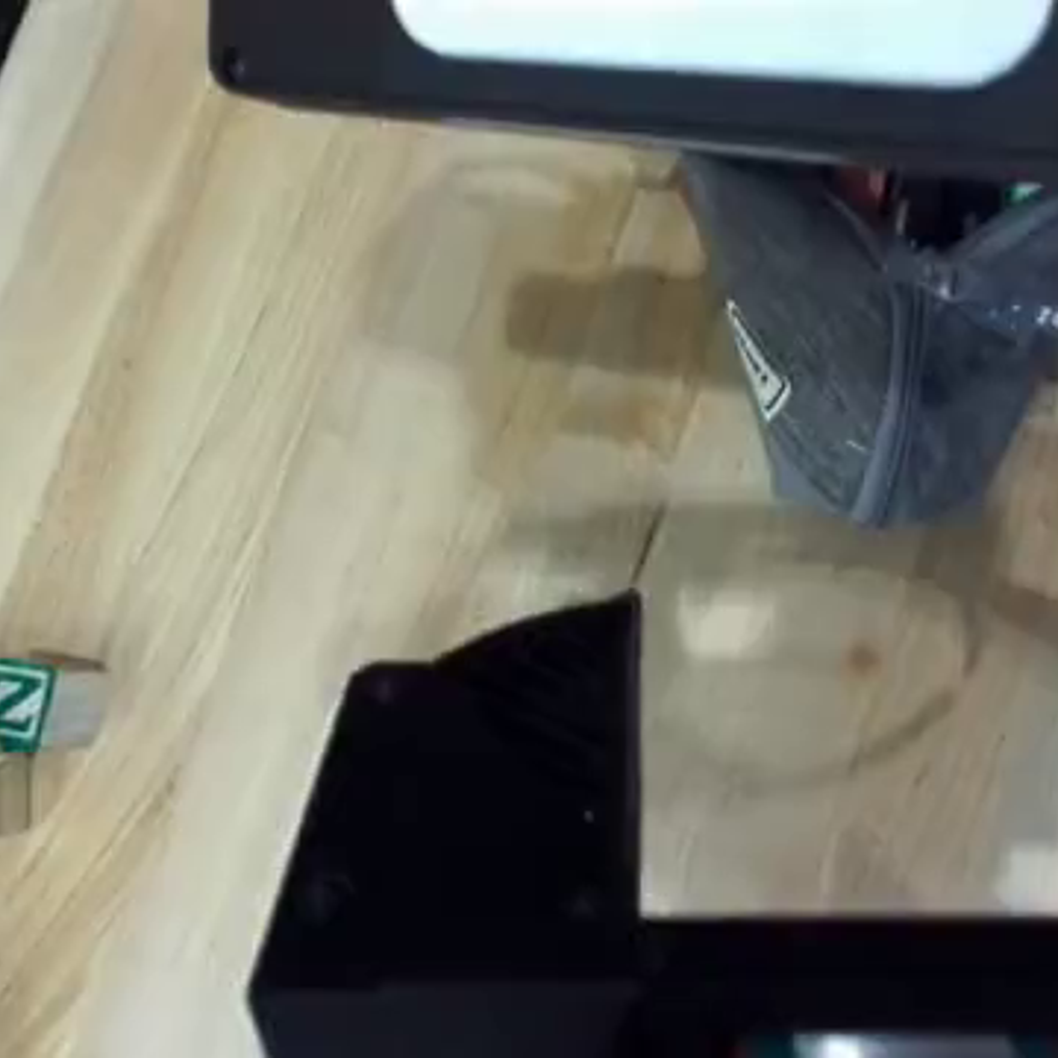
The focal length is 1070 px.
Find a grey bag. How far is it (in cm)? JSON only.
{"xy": [903, 342], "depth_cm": 30.4}
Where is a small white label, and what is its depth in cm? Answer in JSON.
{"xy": [765, 383], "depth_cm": 35.1}
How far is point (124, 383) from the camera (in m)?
0.416
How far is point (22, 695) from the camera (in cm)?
37.1
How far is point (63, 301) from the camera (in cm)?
42.4
